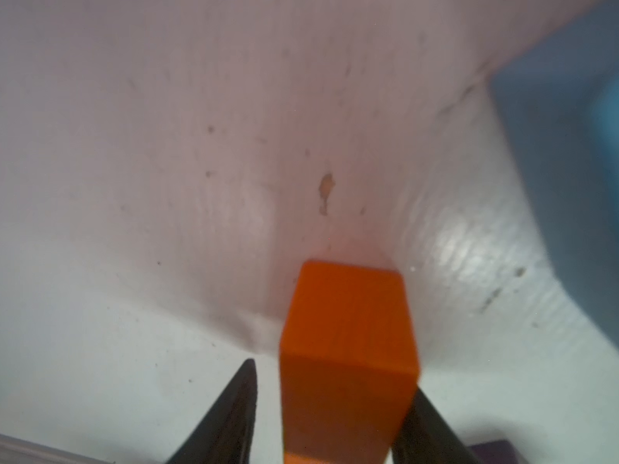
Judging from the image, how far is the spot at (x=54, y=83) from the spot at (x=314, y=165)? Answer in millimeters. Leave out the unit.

67

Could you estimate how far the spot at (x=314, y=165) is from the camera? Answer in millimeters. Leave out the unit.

64

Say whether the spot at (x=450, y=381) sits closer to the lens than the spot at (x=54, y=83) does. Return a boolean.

false

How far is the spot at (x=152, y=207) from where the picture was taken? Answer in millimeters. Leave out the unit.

80

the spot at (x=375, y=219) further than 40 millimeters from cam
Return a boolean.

true

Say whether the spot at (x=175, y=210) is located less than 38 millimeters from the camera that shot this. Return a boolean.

false

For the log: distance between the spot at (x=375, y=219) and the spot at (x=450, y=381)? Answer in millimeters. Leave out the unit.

71

